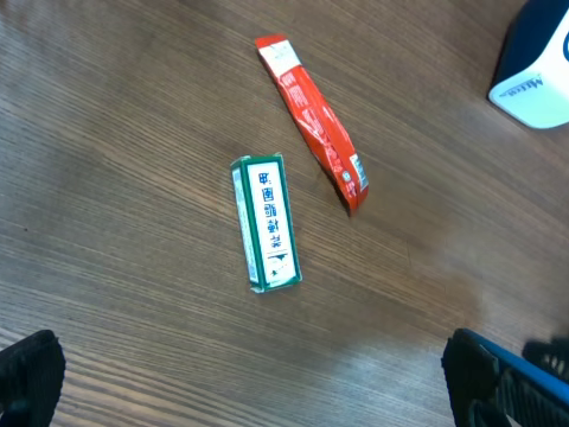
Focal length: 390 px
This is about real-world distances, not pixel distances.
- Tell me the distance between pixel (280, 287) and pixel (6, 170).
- about 207 millimetres
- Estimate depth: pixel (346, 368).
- about 325 millimetres
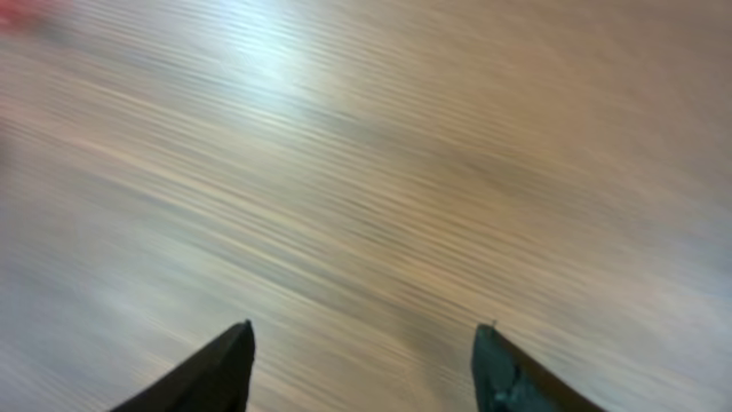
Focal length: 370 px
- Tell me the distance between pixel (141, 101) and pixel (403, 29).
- about 117 millimetres
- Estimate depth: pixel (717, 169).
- about 108 millimetres
